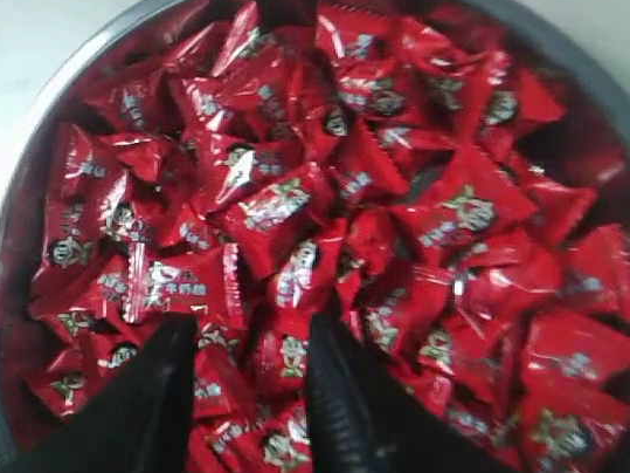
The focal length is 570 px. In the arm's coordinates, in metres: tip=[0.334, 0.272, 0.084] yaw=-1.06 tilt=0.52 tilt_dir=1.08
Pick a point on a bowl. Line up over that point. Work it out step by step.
Bowl: pixel (585, 150)
Going straight down, the gripper lands at: (318, 312)
Gap right in the image: about 0.083 m
Gap up in the image: about 0.054 m
Image right, in the arm's axes = (cos(yaw), sin(yaw)) = (cos(-1.06), sin(-1.06)) = (0.489, -0.872)
Image up, in the arm's axes = (-sin(yaw), cos(yaw)) = (0.872, 0.489)
Move = gap right * image right + gap up * image up = 0.083 * (0.489, -0.872) + 0.054 * (0.872, 0.489) = (0.088, -0.046) m
Target = tip + move = (0.334, 0.272) + (0.088, -0.046) = (0.422, 0.226) m
Distance to move = sqrt(0.088^2 + (-0.046)^2) = 0.099 m
Lined up before the move (within 0.02 m)? 0.099 >= 0.02, so no
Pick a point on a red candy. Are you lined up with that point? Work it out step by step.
Red candy: pixel (472, 203)
Going straight down, the gripper lands at: (318, 312)
Gap right in the image: about 0.051 m
Gap up in the image: about 0.038 m
Image right, in the arm's axes = (cos(yaw), sin(yaw)) = (cos(-1.06), sin(-1.06)) = (0.489, -0.872)
Image up, in the arm's axes = (-sin(yaw), cos(yaw)) = (0.872, 0.489)
Move = gap right * image right + gap up * image up = 0.051 * (0.489, -0.872) + 0.038 * (0.872, 0.489) = (0.058, -0.026) m
Target = tip + move = (0.334, 0.272) + (0.058, -0.026) = (0.392, 0.246) m
Distance to move = sqrt(0.058^2 + (-0.026)^2) = 0.064 m
Lined up (within 0.02 m)? 0.064 >= 0.02, so no
